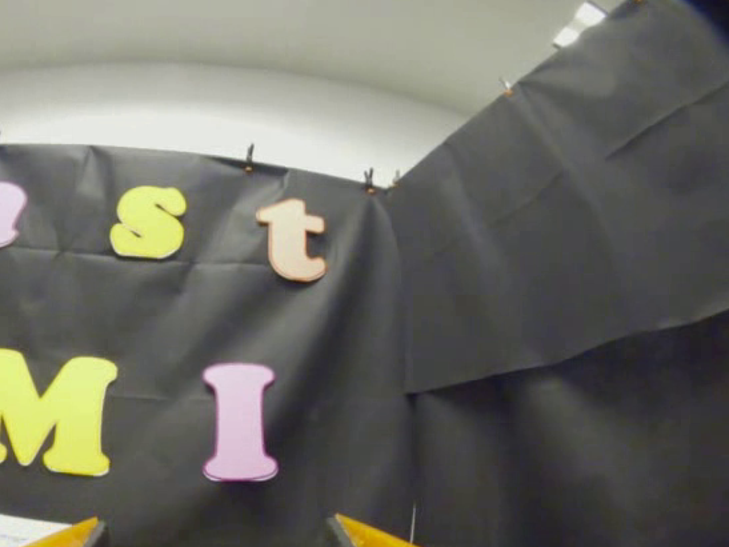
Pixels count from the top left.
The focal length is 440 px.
### Pick the farther one: the spot at pixel (417, 384) or the spot at pixel (401, 164).
spot at pixel (401, 164)

### How far into the scene is the spot at pixel (19, 214), counting from the camera in millimeters?
884

### the depth at the spot at pixel (508, 531) in millimeters?
763

### Please tell me the depth of the spot at pixel (403, 315) as seen from the camera. Measure in millimeters.
1331

